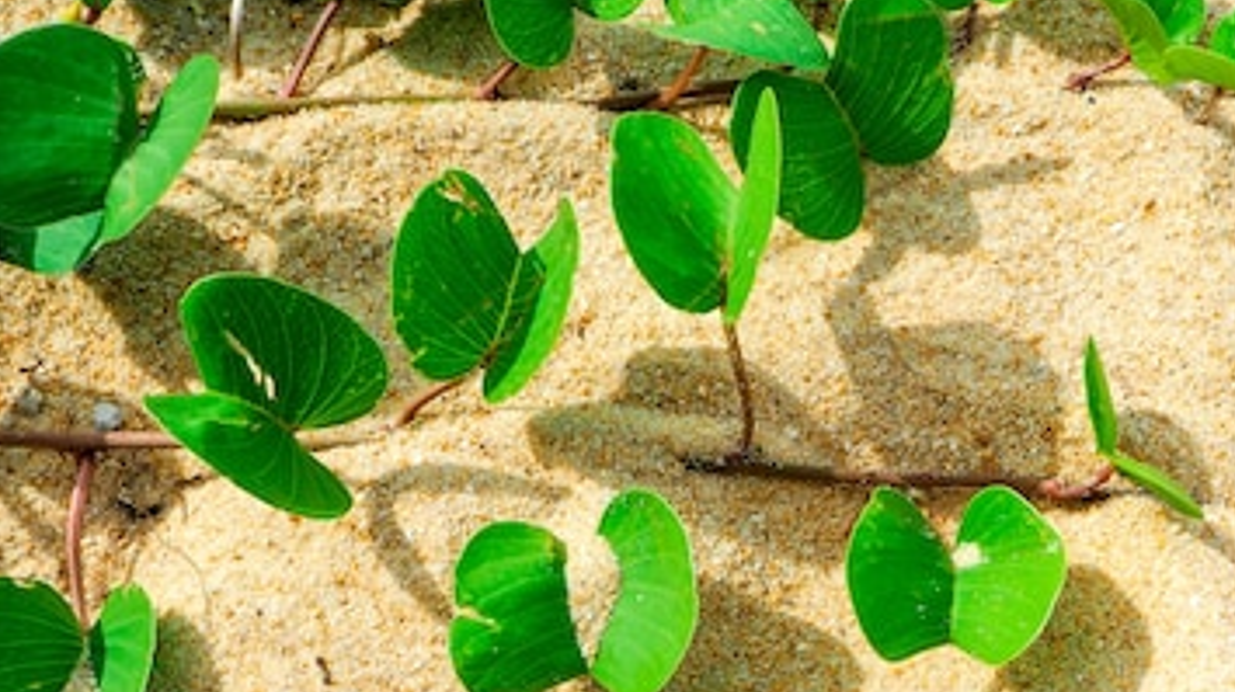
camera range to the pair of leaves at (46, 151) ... 545 millimetres
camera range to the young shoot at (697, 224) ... 542 millimetres
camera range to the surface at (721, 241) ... 544 millimetres
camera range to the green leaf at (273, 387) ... 545 millimetres
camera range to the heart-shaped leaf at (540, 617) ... 538 millimetres
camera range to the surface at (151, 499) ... 579 millimetres
